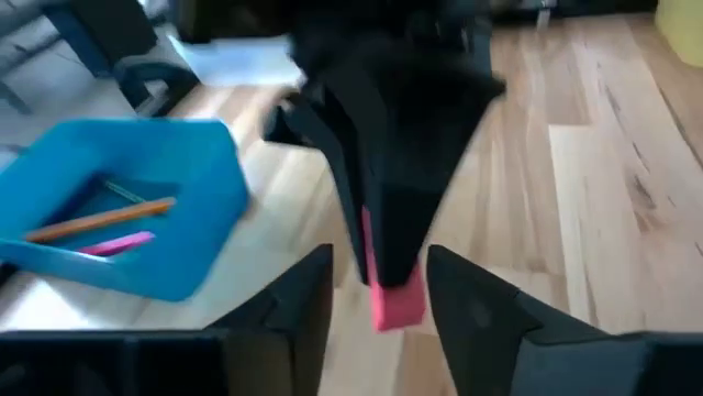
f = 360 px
On the wrist cam picture, the pink eraser seen at x=399, y=306 is away from where the fingers aim, vertically, by 1.7 centimeters down.
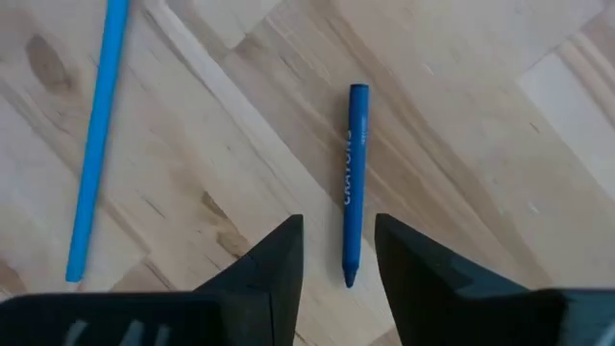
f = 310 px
On the wrist cam picture, the blue crayon seen at x=359, y=89 is away from where the fingers aim, vertically, by 4.3 centimeters up.
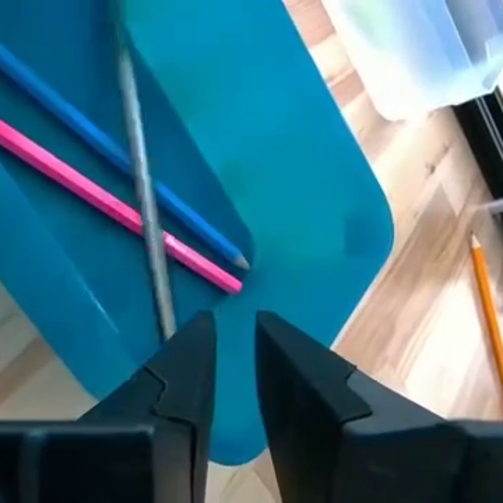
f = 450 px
On the wrist cam picture, the blue pen is away from where the fingers aim, vertically, by 3.5 centimeters up.
